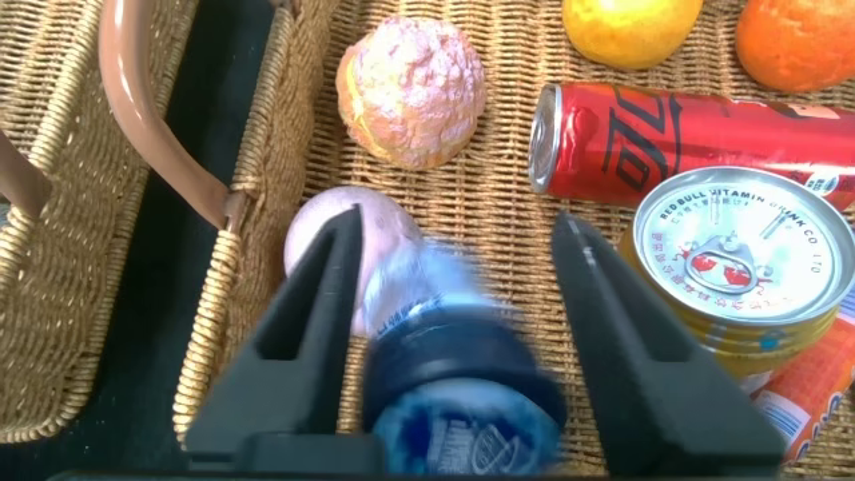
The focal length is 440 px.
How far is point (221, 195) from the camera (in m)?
0.161
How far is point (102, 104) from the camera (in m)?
0.203
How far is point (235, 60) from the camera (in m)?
0.270
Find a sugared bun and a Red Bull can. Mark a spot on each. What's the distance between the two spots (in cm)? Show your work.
Sugared bun: pixel (409, 91), depth ≈ 19.4 cm
Red Bull can: pixel (742, 261), depth ≈ 13.3 cm
Gap across the image ≈ 12.8 cm
Depth gap = 19.4 - 13.3 = 6.1 cm
Distance = √(gap across the image² + depth gap²) = √(12.8² + 6.1²) = 14.2 cm
